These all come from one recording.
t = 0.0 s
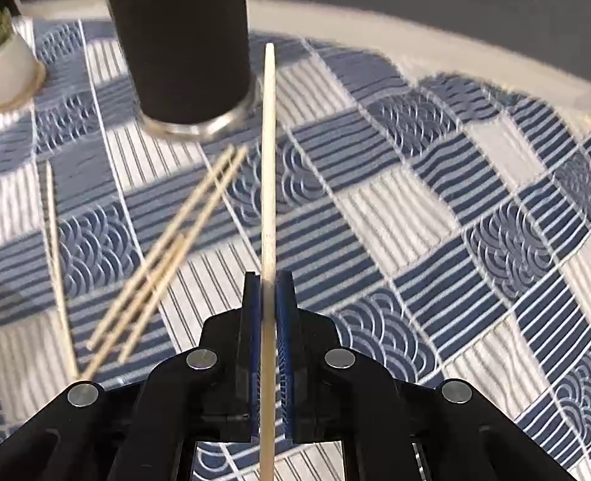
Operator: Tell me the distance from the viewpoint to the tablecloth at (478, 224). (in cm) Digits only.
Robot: 28.7
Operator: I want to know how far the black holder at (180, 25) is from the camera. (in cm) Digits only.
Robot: 21.3
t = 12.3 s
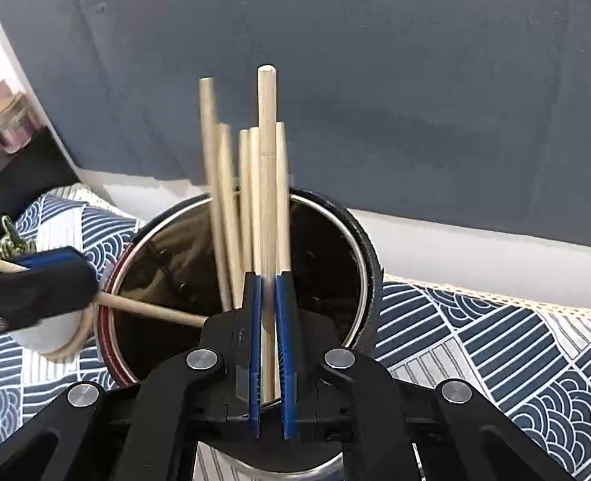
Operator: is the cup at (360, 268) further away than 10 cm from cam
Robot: Yes.
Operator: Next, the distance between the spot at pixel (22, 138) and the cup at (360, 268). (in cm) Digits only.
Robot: 52.3
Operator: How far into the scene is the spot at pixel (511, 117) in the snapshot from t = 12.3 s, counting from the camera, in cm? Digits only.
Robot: 22.2
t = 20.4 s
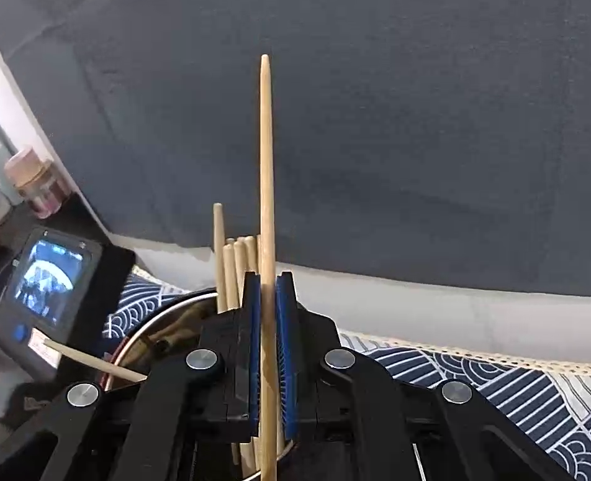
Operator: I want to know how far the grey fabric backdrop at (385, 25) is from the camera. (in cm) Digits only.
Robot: 18.1
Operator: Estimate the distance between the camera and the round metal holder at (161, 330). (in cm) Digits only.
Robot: 17.9
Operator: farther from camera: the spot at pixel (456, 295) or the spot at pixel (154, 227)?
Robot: spot at pixel (154, 227)
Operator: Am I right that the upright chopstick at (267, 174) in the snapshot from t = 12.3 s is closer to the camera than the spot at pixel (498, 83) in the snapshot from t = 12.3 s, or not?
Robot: Yes.
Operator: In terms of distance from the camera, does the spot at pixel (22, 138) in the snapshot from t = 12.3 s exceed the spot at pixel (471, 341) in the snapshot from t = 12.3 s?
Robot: Yes.
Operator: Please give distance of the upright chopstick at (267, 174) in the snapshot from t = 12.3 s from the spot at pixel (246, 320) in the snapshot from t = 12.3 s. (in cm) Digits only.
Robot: 5.9
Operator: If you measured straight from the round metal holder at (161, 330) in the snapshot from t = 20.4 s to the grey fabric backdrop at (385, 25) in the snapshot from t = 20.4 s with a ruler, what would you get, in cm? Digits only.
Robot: 19.9
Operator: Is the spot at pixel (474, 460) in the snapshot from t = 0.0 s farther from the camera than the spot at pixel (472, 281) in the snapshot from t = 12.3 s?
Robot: No.
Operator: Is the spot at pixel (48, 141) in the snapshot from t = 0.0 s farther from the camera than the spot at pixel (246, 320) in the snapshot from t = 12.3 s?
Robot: Yes.
